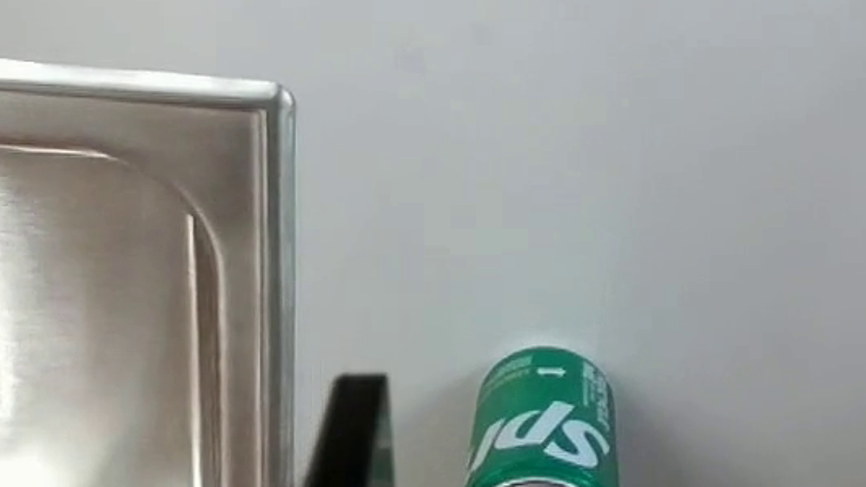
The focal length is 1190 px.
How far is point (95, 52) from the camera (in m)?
0.461
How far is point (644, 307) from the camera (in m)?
0.483
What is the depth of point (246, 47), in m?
0.457
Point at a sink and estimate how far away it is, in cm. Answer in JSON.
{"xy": [85, 245], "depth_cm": 53.6}
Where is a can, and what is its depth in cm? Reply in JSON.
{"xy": [546, 474], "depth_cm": 42.2}
